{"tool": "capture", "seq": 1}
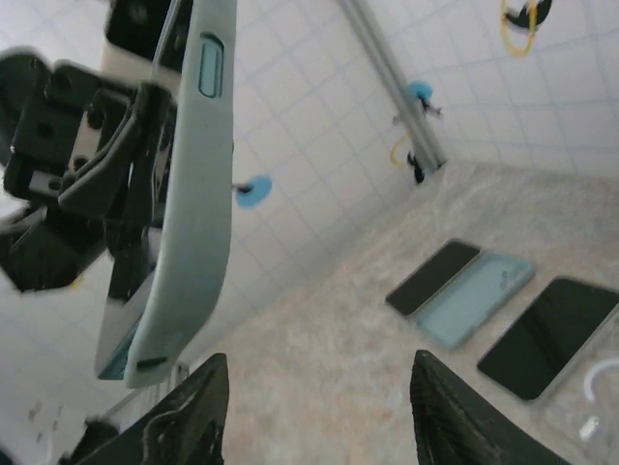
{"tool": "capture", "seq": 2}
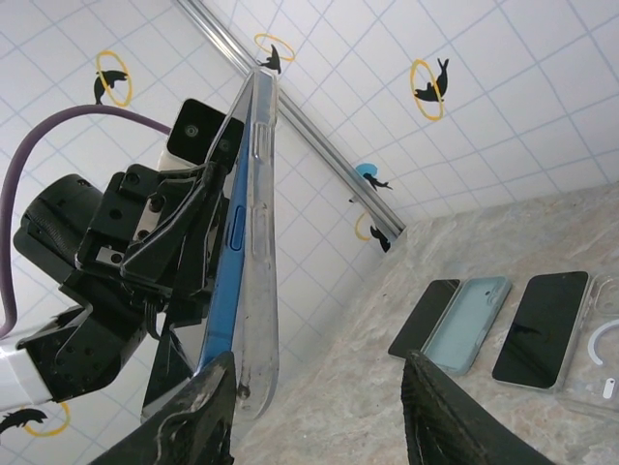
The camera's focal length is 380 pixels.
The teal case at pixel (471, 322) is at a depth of 0.493 metres.
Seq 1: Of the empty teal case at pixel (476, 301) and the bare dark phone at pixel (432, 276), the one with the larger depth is the bare dark phone.
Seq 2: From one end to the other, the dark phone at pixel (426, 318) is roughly 0.146 metres.
